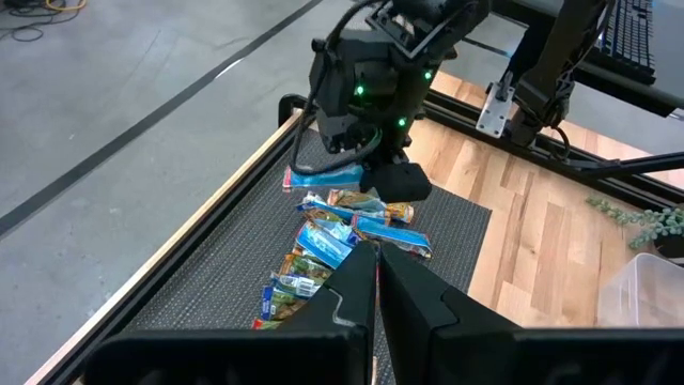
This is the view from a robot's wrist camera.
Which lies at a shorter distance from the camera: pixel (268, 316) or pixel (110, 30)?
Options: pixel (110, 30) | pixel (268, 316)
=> pixel (268, 316)
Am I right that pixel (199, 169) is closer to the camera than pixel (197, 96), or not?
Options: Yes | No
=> Yes
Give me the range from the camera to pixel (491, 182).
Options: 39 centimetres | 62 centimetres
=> 62 centimetres
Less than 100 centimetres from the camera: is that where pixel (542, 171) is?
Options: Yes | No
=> Yes
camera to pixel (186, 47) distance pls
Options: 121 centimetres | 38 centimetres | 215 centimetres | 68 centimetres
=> 215 centimetres
